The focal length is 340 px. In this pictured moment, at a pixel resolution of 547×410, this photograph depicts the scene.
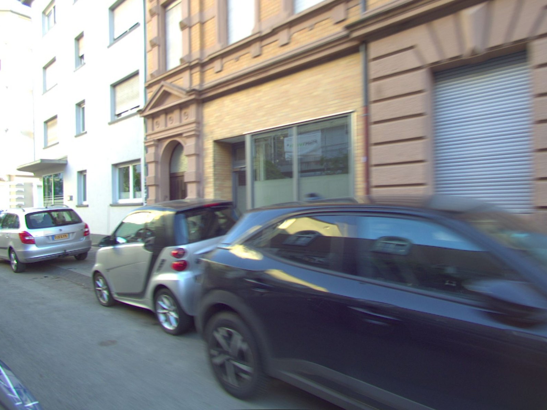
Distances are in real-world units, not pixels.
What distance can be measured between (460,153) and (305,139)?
7585 millimetres

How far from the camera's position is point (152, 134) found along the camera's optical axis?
9963mm

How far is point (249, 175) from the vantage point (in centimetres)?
932

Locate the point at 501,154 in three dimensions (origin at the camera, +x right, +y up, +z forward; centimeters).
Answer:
(308, 66, 459)

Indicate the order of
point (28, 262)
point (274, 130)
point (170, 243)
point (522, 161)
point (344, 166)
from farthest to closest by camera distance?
point (344, 166) → point (28, 262) → point (274, 130) → point (170, 243) → point (522, 161)

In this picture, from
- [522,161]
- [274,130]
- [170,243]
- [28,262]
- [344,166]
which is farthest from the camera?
[344,166]

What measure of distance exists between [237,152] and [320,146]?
16.7 feet

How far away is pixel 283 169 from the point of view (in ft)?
38.5

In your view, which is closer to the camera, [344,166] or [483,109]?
[483,109]

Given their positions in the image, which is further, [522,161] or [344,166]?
[344,166]

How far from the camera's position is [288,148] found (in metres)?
11.9

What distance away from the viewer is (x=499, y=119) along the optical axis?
15.2 ft

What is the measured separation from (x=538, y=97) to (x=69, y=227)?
948 centimetres

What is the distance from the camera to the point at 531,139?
14.4 ft

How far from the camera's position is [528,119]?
4.41 m

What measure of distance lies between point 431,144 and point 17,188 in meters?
32.6

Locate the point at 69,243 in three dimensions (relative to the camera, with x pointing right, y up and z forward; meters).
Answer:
(-4.98, -0.90, 8.35)

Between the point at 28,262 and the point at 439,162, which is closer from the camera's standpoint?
the point at 439,162

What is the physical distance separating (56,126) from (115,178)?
719cm

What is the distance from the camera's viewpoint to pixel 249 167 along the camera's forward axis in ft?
25.0

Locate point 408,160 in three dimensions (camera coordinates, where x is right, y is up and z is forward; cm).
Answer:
(201, 65, 511)

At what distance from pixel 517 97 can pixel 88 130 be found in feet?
46.2

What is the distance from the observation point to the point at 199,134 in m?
8.61
